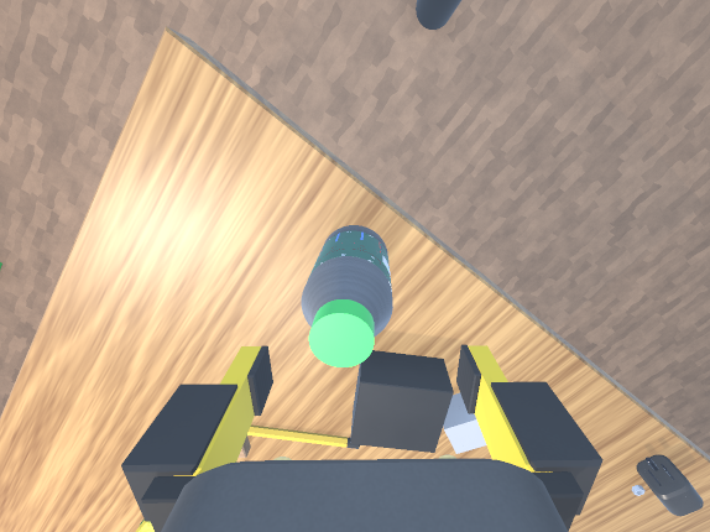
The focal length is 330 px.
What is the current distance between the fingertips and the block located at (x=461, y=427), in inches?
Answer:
7.6 inches
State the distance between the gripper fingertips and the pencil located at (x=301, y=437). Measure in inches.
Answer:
9.3 inches
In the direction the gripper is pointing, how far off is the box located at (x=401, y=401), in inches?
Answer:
3.6 inches
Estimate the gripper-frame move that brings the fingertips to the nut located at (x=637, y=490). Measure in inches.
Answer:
Right 11.3 inches; down 10.5 inches; forward 4.7 inches
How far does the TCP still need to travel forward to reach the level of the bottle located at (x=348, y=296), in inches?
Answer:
1.6 inches
